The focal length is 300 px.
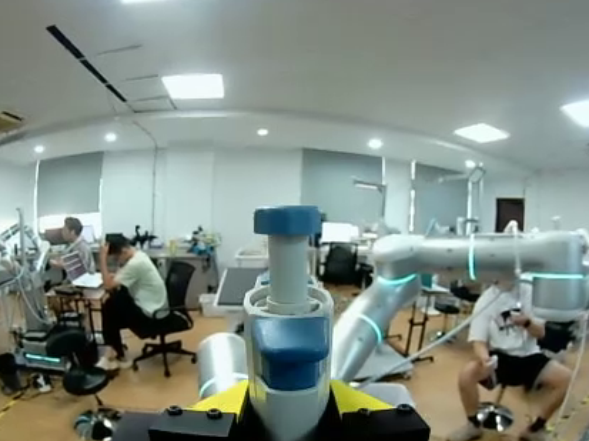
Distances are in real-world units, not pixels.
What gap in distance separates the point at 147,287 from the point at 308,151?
13.531ft

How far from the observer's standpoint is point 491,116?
2965 millimetres

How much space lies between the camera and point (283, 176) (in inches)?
214.22

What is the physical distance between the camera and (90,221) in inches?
184.70

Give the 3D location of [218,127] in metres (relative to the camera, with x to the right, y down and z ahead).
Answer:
(-1.058, -1.353, 4.115)

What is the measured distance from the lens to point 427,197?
20.034 ft

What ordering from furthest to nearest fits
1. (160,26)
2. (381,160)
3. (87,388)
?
1. (381,160)
2. (160,26)
3. (87,388)

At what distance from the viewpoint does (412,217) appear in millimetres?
6036

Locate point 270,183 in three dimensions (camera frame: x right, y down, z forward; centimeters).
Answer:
(-42.7, -66.8, 539.1)

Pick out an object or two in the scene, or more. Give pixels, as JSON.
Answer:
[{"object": "white-and-blue pipette", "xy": [288, 340]}]

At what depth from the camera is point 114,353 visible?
1971mm

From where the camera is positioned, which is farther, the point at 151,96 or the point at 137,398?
the point at 151,96

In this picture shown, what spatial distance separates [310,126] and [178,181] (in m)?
2.465

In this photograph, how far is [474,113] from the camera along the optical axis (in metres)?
3.013

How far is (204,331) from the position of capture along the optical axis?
3065 millimetres

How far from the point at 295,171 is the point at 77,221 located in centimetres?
382.7

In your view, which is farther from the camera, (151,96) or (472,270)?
(151,96)

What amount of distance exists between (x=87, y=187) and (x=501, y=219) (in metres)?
8.677
